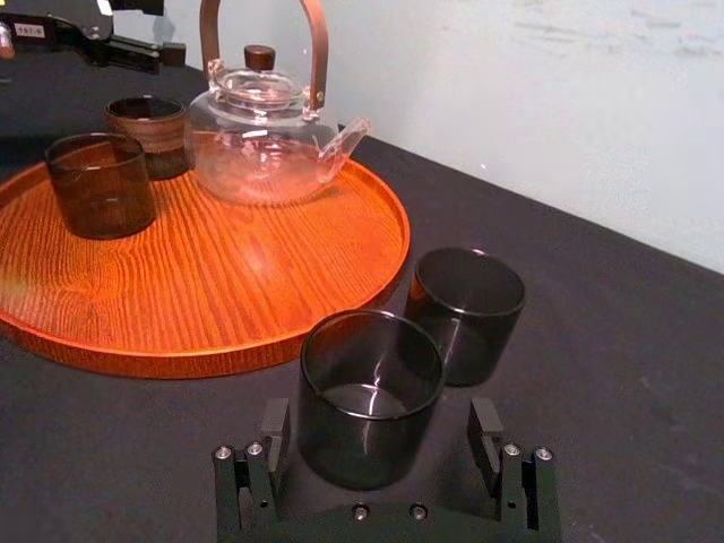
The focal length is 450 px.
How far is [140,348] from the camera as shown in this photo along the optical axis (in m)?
0.257

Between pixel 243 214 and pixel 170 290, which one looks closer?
pixel 170 290

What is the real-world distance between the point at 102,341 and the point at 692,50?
49.6 centimetres

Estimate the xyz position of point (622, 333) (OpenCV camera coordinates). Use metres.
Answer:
(0.188, 0.040, 0.322)

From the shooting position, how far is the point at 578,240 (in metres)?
0.427

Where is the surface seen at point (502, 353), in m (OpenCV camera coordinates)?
(0.090, 0.049, 0.291)

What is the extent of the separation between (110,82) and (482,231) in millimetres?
594

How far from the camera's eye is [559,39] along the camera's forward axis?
0.424m

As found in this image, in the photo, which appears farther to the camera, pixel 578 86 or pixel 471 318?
pixel 578 86

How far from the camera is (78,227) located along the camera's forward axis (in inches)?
12.84

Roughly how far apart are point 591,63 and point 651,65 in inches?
1.95

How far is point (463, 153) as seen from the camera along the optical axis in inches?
21.06

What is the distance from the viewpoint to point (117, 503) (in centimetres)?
19.2

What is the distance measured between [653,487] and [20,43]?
519 mm

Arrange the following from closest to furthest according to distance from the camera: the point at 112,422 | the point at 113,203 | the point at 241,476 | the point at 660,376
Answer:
the point at 241,476, the point at 112,422, the point at 660,376, the point at 113,203

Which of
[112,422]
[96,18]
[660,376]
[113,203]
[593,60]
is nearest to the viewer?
[112,422]

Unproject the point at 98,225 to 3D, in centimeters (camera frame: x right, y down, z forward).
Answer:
(-19.6, -3.9, 32.6)

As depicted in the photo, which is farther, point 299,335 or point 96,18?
point 96,18

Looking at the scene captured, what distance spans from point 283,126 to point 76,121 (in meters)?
0.316

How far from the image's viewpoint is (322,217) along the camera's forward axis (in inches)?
15.72

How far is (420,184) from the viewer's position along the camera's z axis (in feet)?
1.595

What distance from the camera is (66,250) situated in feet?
1.054

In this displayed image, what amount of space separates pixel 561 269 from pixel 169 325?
1.019 feet
